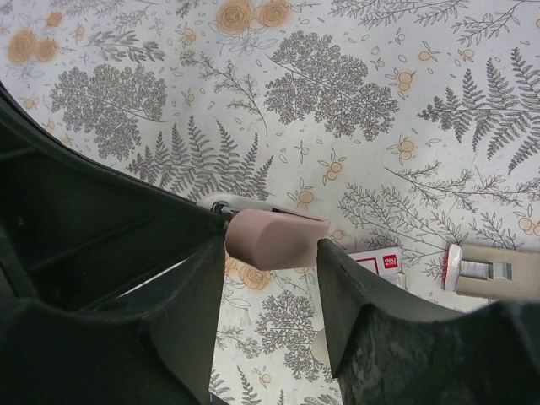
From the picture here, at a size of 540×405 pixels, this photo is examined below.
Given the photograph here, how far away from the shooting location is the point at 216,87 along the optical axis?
32.6 cm

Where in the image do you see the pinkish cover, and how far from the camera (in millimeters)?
(275, 238), 146 millimeters

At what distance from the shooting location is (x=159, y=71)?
0.34 m

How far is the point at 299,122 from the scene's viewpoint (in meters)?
0.30

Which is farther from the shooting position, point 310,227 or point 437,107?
point 437,107

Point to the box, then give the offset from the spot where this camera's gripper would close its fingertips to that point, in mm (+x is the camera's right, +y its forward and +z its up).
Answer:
[377,261], offset (82, 108, -25)

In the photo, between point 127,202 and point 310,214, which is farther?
point 310,214

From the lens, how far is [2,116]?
0.11m

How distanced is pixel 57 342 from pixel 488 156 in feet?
0.98

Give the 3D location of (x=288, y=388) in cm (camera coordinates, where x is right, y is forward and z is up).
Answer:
(1.3, 28.0, -15.6)

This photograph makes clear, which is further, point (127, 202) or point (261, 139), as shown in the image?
point (261, 139)

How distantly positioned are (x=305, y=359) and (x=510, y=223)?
0.642ft

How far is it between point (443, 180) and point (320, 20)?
0.18 m

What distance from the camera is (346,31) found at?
0.30 m

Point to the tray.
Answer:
(489, 271)

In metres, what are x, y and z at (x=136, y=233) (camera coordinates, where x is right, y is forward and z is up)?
(-0.058, 0.139, -0.011)

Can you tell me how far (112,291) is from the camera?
5.24 inches

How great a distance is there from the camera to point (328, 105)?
29.5 centimetres

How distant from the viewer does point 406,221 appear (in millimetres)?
269

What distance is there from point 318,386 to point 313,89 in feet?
0.85
